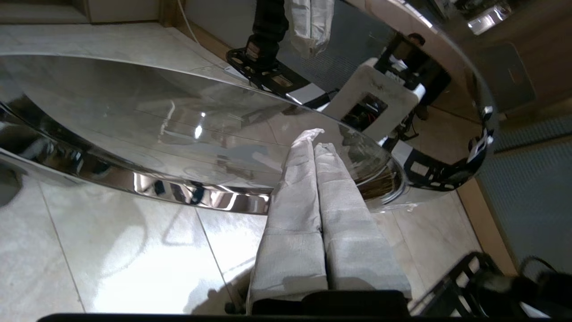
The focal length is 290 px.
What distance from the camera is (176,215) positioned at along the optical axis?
2.847 feet

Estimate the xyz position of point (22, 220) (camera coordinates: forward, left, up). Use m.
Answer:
(0.736, 0.665, -0.143)

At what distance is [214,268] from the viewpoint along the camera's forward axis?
2.843 feet

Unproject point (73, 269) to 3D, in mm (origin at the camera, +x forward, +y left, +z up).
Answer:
(747, 544, -271)

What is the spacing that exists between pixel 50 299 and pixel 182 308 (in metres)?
0.32

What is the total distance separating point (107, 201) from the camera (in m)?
0.81

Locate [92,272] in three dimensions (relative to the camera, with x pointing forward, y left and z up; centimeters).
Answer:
(76.1, 50.5, -28.3)

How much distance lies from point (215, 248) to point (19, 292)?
46.8 cm

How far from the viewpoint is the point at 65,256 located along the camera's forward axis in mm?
748

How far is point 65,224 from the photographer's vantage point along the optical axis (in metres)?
0.77

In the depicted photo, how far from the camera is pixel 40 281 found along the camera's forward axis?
0.72 meters

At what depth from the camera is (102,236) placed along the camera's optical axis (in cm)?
78.8

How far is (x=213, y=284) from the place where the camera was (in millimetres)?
856

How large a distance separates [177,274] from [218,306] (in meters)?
0.15

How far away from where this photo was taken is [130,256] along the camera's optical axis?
799mm

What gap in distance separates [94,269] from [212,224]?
0.32m

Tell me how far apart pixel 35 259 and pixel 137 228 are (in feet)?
0.78

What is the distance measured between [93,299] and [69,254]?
0.13 meters
